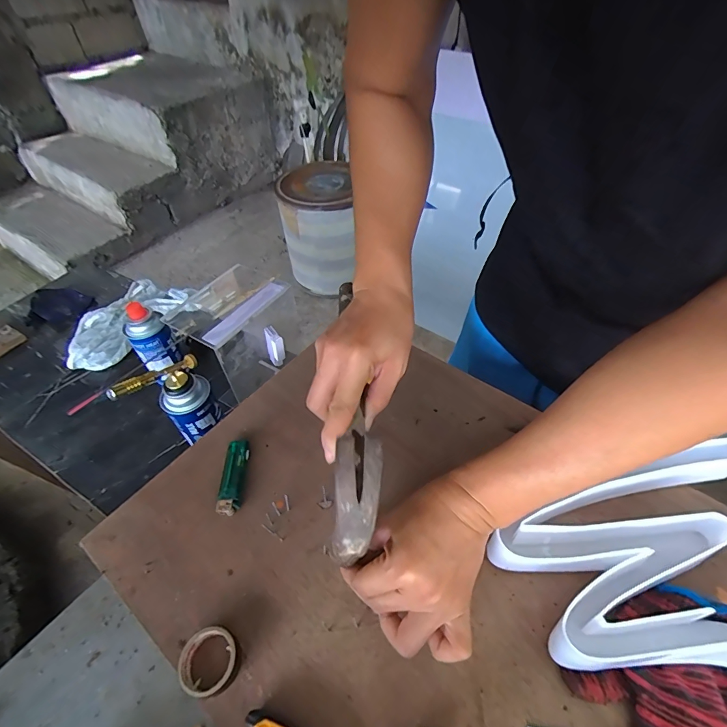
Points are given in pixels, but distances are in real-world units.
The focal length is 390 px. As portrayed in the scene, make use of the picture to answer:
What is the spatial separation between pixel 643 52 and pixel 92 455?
81.5 cm

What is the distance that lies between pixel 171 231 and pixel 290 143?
0.881 metres

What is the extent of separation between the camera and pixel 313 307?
1.758 m

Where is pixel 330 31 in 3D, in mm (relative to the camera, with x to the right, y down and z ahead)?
(-161, -1620, 1894)

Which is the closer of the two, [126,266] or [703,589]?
[703,589]

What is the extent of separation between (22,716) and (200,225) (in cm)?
232.6

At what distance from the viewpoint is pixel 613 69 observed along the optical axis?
0.677 feet

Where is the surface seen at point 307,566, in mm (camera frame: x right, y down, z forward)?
(-53, 191, 364)

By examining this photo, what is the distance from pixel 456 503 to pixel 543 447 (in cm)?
8.0

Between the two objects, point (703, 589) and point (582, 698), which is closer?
point (582, 698)

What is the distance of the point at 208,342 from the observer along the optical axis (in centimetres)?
51.7

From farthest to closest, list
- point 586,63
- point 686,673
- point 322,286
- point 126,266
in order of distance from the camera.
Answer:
point 126,266 > point 322,286 > point 686,673 > point 586,63

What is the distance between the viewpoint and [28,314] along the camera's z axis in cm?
85.3

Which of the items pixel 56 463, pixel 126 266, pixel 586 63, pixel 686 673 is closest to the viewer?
pixel 586 63

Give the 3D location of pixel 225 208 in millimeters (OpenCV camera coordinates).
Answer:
(-842, -945, 2360)

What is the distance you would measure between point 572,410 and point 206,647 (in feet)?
1.165

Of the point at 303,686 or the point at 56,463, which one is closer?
the point at 303,686

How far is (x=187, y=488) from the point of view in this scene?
41.2 centimetres

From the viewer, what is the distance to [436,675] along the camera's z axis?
0.311 m

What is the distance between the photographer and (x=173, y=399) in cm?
52.2

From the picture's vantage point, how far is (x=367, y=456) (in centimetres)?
26.5

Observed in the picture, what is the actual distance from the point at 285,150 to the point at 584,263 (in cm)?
244.7

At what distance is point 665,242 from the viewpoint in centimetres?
23.8
